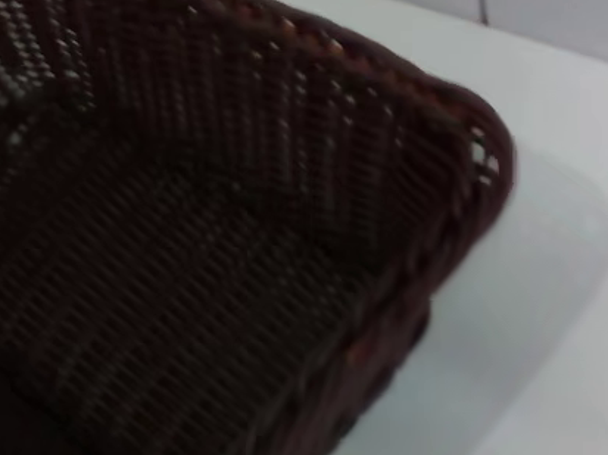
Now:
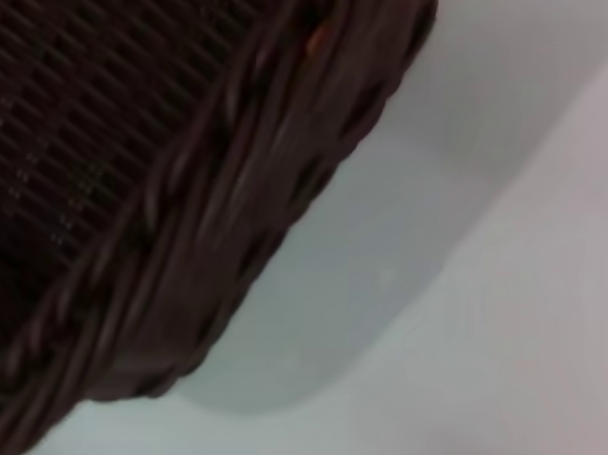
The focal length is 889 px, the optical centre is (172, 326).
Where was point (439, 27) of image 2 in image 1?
[435, 323]
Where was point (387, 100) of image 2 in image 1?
[397, 373]
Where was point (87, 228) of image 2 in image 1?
[175, 452]
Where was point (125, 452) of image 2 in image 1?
out of view
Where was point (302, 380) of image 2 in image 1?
out of view
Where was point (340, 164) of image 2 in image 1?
[360, 416]
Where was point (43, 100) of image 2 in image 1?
[146, 356]
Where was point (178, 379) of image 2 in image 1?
out of view
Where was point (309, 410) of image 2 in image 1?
out of view
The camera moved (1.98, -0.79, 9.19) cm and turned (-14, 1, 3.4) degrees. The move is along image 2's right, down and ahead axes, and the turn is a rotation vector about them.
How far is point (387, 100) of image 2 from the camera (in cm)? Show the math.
Same point in image 1: (397, 373)
Lens distortion: small
Corrected for the turn = (397, 373) rotated by (14, -1, -3.4) degrees = (380, 141)
Parallax in y = 141 - 100 = 41 px
Pixels from centre = 141 - 326 = -185 px
Depth = (focal length * move down - pixels from centre * move ahead) / parallax = (889 * (-0.79) - (-185) * 9.19) / 41 = (-702.31 - (-1700.15)) / 41 = 997.84 / 41 = 24.3 cm
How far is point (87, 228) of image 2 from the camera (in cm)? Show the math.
Same point in image 1: (175, 452)
Lens distortion: small
Corrected for the turn = (175, 452) rotated by (14, -1, -3.4) degrees = (160, 234)
Parallax in x = 160 - 87 = 73 px
Pixels from centre = 160 - 172 = -12 px
Depth = (focal length * move right - pixels from centre * move ahead) / parallax = (889 * 1.98 - (-12) * 9.19) / 73 = (1760.22 - (-110.28)) / 73 = 1870.5 / 73 = 25.6 cm
